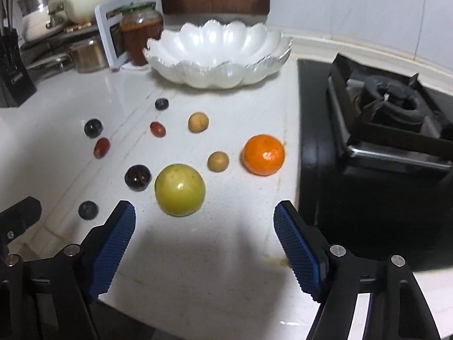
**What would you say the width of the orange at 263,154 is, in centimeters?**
4.5 cm

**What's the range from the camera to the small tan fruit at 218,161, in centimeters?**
24.2 cm

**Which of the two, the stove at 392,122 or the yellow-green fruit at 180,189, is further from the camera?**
the stove

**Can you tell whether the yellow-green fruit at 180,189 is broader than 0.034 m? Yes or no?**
yes

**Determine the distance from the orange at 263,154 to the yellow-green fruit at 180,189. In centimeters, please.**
9.0 cm

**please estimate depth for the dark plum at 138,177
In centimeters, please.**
23.1 cm

